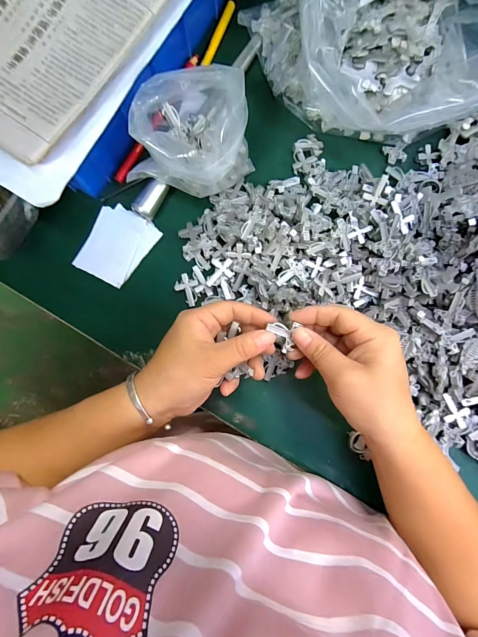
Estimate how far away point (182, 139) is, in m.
0.246
